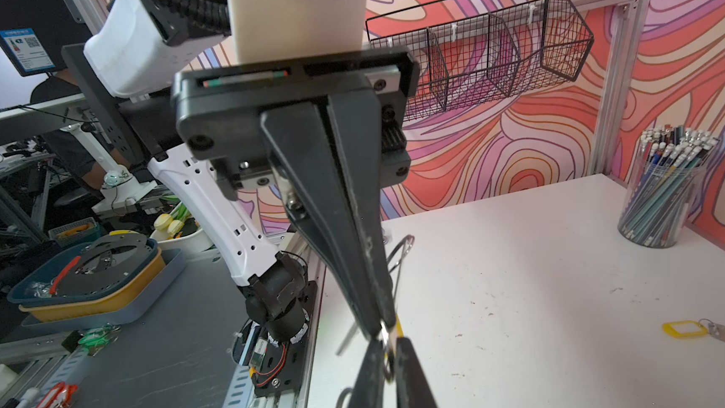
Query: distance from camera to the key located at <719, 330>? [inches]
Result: Maybe 14.9in.
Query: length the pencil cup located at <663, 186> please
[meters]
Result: It measures roughly 0.146m.
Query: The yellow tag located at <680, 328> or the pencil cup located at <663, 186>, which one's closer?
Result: The yellow tag sits closer.
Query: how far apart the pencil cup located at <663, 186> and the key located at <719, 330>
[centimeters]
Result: Somewhere around 19.7cm.
